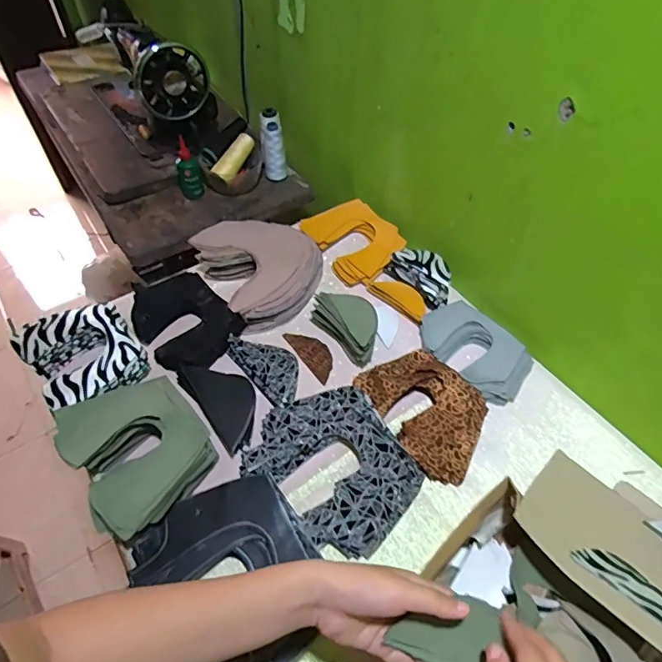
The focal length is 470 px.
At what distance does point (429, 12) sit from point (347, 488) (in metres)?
0.600

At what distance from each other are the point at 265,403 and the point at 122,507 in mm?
218

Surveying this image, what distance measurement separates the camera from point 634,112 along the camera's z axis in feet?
1.512

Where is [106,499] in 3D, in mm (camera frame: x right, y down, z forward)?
(-248, 186, 530)

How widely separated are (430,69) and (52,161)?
6.221 feet

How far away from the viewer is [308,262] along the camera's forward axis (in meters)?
0.774

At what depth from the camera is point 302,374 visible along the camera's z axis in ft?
2.226

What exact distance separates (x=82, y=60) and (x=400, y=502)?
1.346 metres

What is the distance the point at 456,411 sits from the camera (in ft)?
2.036

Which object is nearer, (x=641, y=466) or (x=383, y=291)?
(x=641, y=466)

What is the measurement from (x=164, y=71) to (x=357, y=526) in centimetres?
83.4

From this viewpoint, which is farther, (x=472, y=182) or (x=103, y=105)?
(x=103, y=105)

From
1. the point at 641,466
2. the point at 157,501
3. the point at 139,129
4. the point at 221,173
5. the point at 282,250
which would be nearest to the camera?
the point at 157,501

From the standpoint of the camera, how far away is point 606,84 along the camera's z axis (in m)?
0.465

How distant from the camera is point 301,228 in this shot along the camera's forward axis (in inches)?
33.33

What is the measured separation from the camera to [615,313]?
57.0 centimetres

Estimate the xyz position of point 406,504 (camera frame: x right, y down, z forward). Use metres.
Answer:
(0.091, 0.209, 0.567)

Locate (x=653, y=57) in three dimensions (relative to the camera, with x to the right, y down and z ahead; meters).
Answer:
(0.297, -0.252, 0.429)

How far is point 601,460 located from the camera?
0.603m

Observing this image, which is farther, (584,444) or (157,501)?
(584,444)

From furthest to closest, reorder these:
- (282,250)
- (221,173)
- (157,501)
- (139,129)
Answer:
(139,129) > (221,173) > (282,250) > (157,501)

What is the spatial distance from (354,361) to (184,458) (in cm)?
26.9

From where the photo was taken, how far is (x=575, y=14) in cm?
45.8
